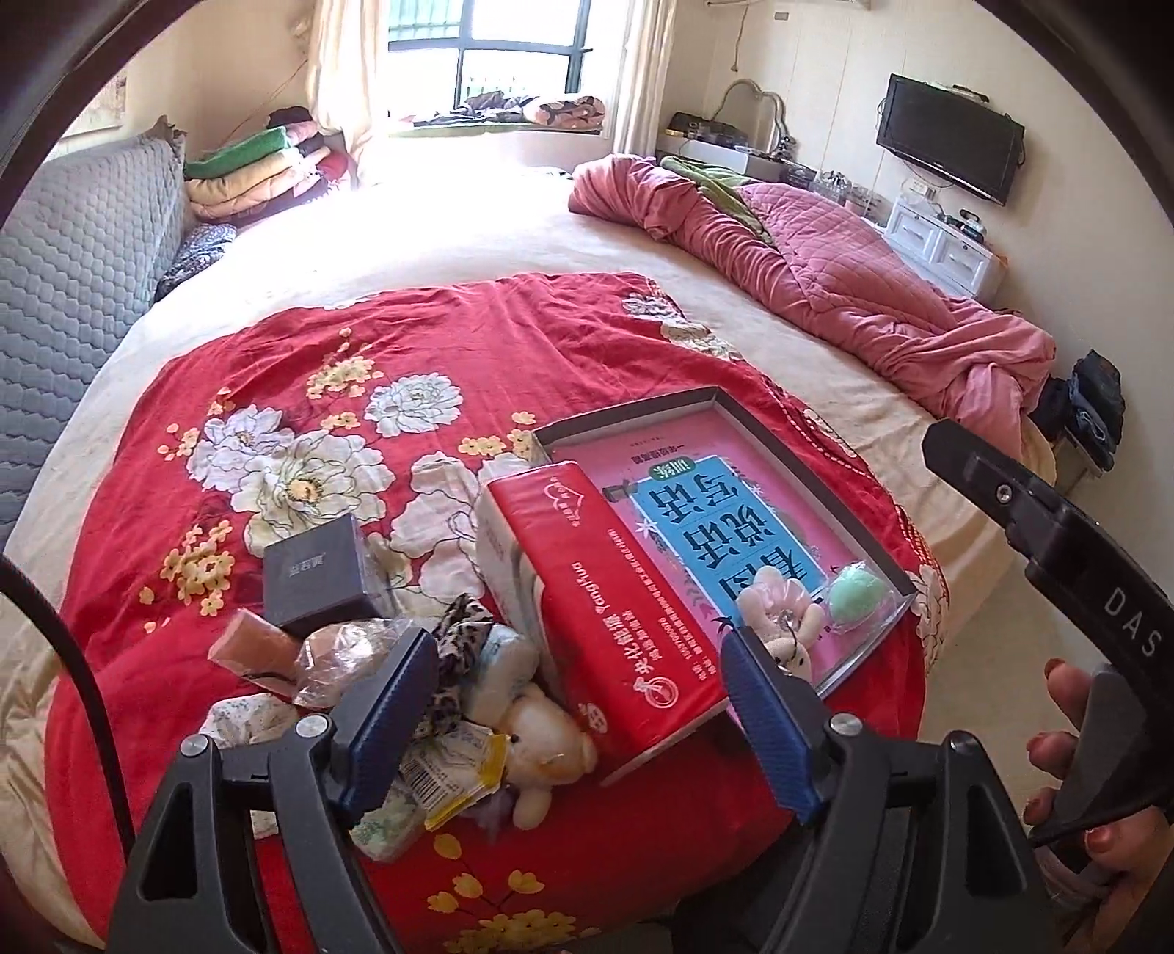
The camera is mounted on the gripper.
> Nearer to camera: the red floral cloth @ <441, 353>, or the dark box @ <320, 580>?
dark box
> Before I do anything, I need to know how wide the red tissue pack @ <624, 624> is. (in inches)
2.8
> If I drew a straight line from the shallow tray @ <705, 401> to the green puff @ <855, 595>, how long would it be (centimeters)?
26.7
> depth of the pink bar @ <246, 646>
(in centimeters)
19.3
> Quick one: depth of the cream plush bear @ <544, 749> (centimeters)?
20.5
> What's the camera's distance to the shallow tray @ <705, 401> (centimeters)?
47.3
